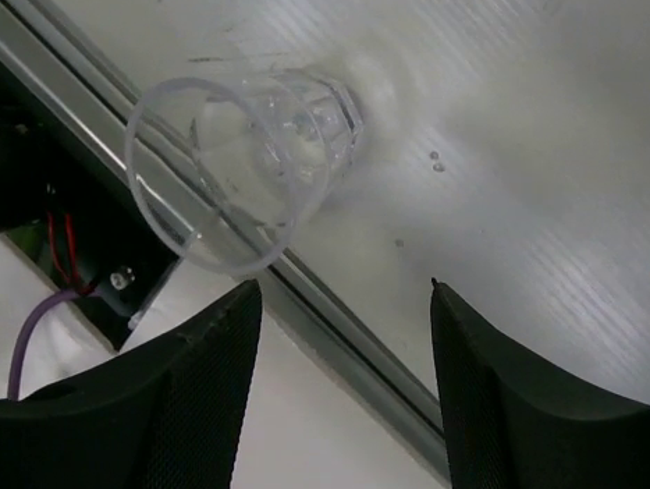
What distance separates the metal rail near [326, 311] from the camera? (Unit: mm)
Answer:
266 millimetres
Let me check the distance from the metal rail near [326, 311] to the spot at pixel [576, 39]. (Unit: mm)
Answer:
160 millimetres
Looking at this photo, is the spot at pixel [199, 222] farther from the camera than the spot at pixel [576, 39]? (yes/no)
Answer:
yes
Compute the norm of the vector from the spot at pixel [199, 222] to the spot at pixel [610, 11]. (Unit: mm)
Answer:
196 millimetres
